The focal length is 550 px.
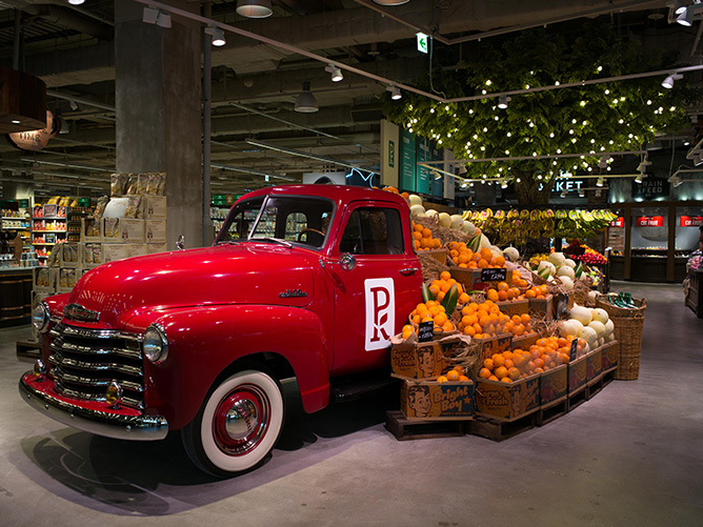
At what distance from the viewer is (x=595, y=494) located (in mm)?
3263

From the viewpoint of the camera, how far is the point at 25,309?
382 inches

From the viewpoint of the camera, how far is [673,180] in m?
16.6

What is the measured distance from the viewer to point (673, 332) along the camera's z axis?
30.6 ft

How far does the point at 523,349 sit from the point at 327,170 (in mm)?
23306

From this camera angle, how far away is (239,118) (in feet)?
60.0

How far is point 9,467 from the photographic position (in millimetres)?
3532

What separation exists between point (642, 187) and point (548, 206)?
13043 mm

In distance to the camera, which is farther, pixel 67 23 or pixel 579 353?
pixel 67 23

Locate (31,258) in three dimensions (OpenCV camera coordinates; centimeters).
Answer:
(-696, -11, 1180)

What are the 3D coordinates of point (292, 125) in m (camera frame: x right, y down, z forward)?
(-1.89, -4.38, 17.42)

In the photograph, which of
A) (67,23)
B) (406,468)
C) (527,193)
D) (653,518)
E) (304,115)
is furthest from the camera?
(304,115)

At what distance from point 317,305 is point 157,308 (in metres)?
1.15

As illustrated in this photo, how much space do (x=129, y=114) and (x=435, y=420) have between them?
19.7 ft

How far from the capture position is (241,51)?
10.4m

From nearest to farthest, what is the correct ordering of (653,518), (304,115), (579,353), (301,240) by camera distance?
(653,518)
(301,240)
(579,353)
(304,115)

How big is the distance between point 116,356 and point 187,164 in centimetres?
515

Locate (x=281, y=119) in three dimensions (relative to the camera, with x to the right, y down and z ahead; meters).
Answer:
(-2.19, -4.50, 17.10)

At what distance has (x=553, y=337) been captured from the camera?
5332 mm

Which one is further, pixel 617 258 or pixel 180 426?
pixel 617 258

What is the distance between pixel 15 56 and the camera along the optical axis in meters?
9.64

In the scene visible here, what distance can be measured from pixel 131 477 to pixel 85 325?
99 centimetres

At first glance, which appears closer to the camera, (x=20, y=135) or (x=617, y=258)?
(x=20, y=135)
